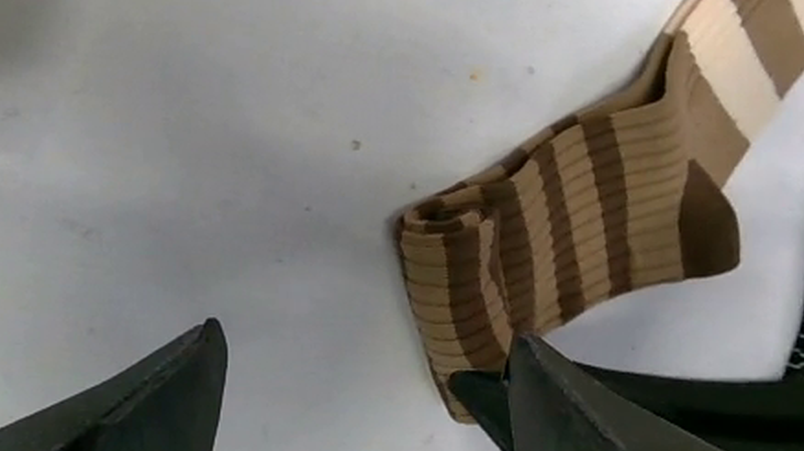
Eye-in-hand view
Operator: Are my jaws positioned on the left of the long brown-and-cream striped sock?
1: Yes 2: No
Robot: 1
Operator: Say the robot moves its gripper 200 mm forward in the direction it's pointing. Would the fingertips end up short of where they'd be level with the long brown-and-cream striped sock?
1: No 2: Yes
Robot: 1
